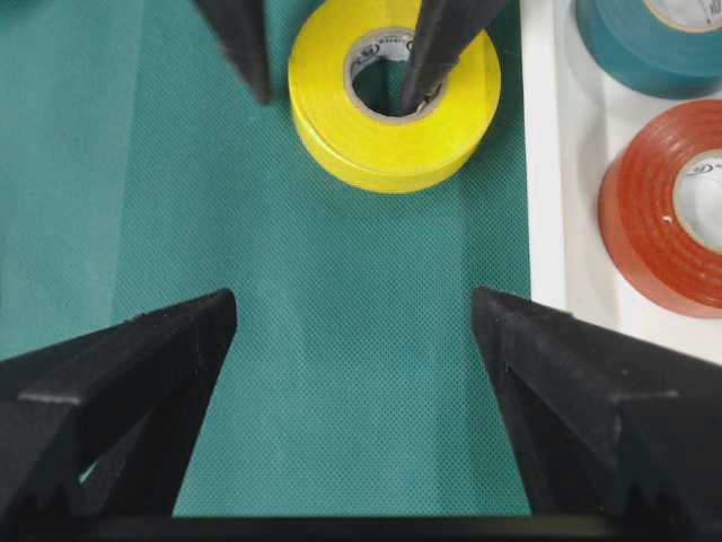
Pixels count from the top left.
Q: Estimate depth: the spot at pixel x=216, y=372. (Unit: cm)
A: 15 centimetres
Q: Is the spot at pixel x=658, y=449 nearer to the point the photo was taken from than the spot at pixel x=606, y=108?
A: yep
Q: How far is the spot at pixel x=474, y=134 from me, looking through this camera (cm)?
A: 25 centimetres
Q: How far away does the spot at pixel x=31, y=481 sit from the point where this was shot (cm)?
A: 8 centimetres
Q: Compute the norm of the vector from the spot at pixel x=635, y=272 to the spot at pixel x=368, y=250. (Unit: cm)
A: 9 centimetres
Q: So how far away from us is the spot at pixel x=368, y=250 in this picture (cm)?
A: 26 centimetres
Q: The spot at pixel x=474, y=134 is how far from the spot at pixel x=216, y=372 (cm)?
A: 14 centimetres
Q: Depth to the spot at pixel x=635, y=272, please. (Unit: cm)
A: 24 centimetres
